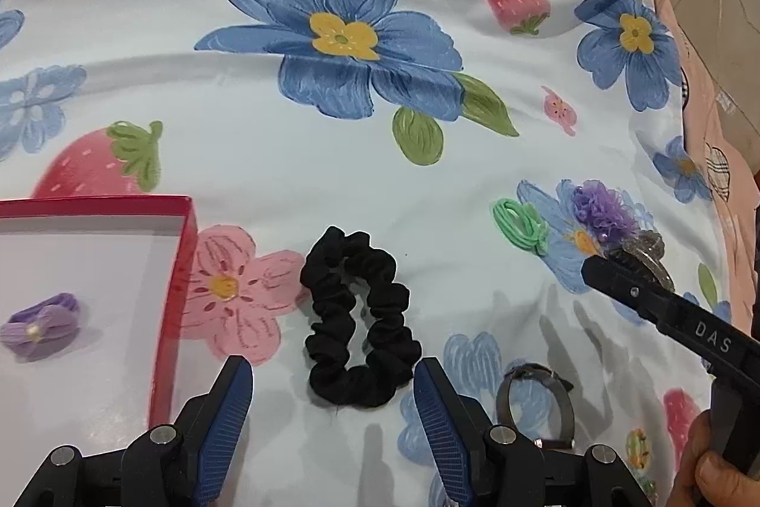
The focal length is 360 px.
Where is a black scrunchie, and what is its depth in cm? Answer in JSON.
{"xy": [364, 385], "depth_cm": 16.4}
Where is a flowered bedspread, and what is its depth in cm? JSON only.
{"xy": [390, 62], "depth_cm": 31.5}
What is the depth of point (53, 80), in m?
0.206
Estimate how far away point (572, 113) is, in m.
0.406
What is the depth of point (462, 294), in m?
0.211
